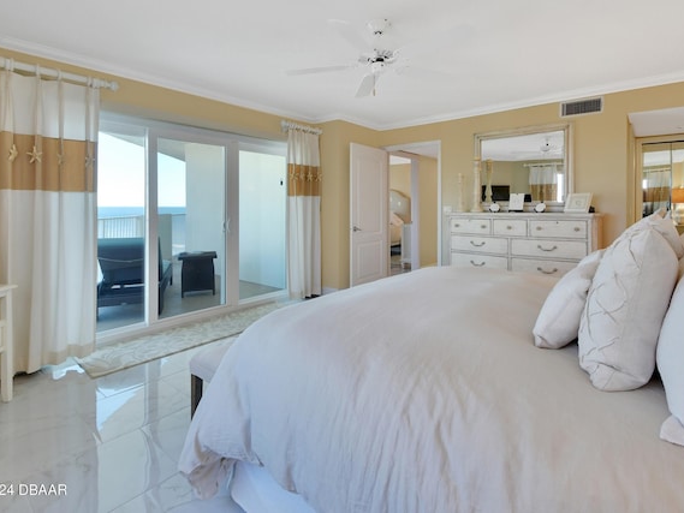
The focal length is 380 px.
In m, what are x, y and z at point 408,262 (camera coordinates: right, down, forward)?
(1.44, 0.13, 8.14)

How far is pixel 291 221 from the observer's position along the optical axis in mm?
4951

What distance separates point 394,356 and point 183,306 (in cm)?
371

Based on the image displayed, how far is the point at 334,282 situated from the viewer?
205 inches

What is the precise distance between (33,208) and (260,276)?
2668 millimetres

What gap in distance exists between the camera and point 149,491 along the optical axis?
5.48 feet

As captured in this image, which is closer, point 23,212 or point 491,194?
point 23,212

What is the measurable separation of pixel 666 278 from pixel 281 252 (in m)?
4.64

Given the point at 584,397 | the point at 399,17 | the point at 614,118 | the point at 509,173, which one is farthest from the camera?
the point at 509,173

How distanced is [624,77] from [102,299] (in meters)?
5.43

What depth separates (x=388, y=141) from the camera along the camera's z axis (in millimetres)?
5558

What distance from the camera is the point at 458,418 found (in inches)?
35.2

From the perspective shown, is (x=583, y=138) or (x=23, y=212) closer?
(x=23, y=212)

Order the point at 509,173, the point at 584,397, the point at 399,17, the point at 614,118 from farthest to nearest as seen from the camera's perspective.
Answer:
the point at 509,173 → the point at 614,118 → the point at 399,17 → the point at 584,397

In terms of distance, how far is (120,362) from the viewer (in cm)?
311

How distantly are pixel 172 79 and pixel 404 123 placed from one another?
2.97 metres

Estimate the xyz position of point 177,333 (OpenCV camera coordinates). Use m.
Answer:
(-1.63, 0.77, 3.83)

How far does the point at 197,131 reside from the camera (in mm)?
4233

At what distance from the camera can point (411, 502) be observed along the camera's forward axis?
886 mm

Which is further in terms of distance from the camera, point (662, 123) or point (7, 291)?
point (662, 123)

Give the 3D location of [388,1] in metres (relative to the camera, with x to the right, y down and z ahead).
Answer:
(0.29, -1.58, 2.35)

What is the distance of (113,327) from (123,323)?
0.32 feet

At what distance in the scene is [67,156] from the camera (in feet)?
9.82
